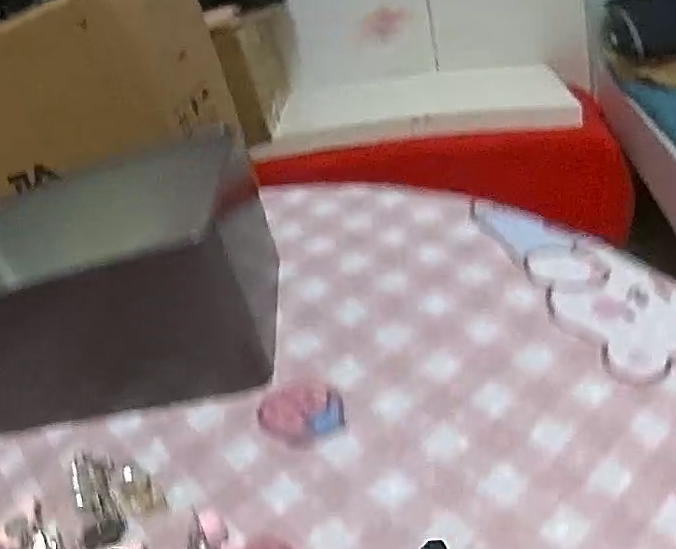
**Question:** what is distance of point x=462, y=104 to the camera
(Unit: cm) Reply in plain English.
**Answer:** Relative to the camera, point x=462, y=104 sits at a depth of 125.5 cm.

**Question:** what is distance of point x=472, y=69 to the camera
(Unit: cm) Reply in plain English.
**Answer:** Relative to the camera, point x=472, y=69 sits at a depth of 145.2 cm.

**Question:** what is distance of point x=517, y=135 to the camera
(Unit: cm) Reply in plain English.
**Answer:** Relative to the camera, point x=517, y=135 sits at a depth of 118.8 cm.

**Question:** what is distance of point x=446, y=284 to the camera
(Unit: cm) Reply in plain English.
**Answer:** Relative to the camera, point x=446, y=284 sits at a depth of 25.3 cm.

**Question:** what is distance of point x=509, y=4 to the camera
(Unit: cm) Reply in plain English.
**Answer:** Relative to the camera, point x=509, y=4 sits at a depth of 135.1 cm.

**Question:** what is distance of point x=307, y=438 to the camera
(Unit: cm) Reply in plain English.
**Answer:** Relative to the camera, point x=307, y=438 sits at a depth of 20.0 cm.

